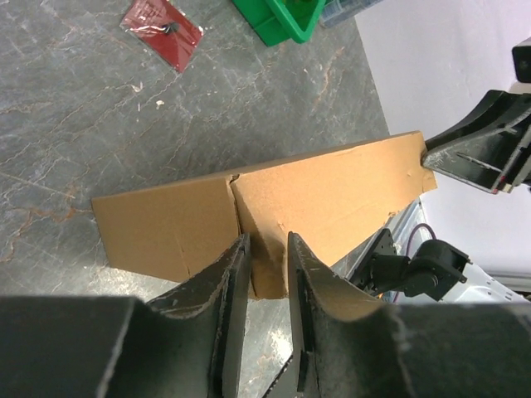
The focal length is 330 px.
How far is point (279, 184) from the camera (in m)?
0.175
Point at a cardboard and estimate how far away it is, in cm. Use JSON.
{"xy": [334, 195], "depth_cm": 20.9}
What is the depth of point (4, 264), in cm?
22.6
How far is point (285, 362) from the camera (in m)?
0.422
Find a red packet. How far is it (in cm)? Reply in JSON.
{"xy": [155, 21], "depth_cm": 32.2}
